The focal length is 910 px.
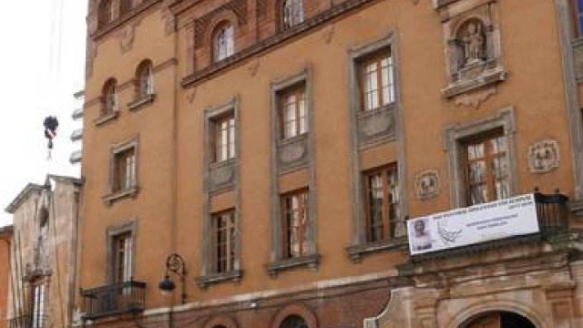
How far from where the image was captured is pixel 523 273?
18804mm

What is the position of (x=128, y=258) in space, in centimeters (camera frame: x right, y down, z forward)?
(-523, 303, 2902)

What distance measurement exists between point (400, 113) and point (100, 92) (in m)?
13.5

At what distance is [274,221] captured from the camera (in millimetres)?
24480

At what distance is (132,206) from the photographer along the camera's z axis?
95.4 ft

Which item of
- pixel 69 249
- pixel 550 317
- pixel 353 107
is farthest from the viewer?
pixel 69 249

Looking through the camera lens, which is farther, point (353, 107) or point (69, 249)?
point (69, 249)

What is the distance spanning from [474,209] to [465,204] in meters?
1.11

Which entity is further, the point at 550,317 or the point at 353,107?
the point at 353,107

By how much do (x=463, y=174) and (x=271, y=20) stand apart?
8.35 meters

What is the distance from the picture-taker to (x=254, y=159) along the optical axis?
25583mm

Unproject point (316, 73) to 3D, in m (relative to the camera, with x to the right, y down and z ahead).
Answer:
(0.66, -2.43, 24.46)

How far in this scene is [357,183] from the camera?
22671 millimetres

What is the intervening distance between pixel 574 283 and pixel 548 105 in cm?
378

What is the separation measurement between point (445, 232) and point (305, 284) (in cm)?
467

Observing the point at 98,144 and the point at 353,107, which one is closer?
the point at 353,107

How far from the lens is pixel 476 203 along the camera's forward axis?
20.4 metres

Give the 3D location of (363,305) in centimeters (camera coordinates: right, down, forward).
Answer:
(170, 335, 2176)

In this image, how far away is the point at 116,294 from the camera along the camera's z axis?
28.1 metres

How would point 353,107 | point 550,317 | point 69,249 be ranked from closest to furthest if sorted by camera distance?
point 550,317, point 353,107, point 69,249

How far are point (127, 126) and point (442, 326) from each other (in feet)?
46.7

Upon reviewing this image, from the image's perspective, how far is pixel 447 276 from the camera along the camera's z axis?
19958 millimetres

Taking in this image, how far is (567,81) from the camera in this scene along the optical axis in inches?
755
